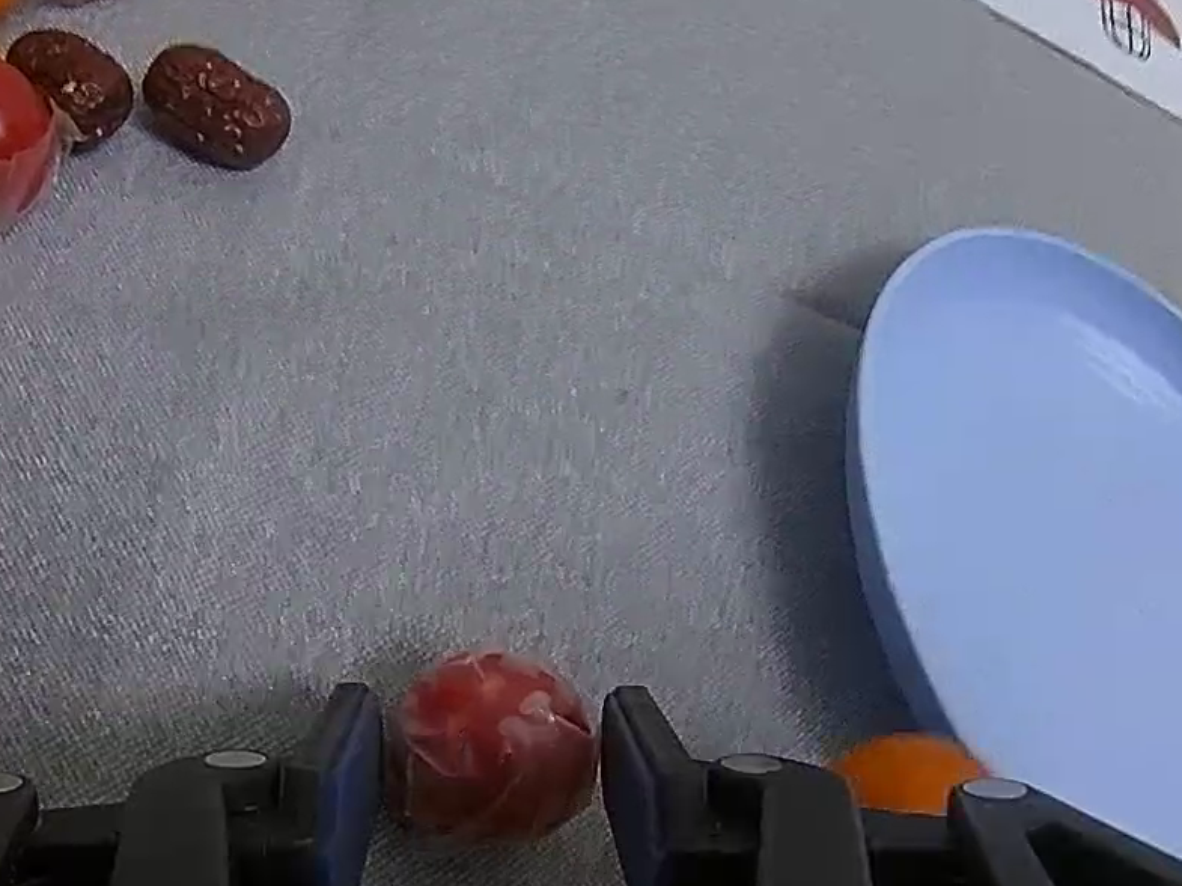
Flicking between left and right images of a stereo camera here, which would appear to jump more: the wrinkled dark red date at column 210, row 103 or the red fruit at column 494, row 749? The red fruit.
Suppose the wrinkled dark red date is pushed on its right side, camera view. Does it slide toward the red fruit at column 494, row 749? No.
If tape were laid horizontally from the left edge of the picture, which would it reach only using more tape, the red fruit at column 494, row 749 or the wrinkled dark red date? The red fruit.
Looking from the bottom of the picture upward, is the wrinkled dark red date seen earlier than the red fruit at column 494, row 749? No.
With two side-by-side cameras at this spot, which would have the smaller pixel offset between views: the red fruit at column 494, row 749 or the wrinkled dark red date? The wrinkled dark red date.
